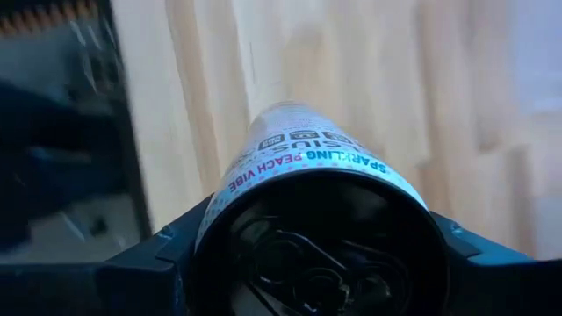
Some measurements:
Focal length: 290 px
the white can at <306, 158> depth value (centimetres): 7.2
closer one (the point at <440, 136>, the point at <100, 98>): point at <440, 136>
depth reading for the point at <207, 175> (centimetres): 32.0
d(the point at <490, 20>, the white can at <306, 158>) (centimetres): 29.7
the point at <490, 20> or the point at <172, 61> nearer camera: point at <490, 20>
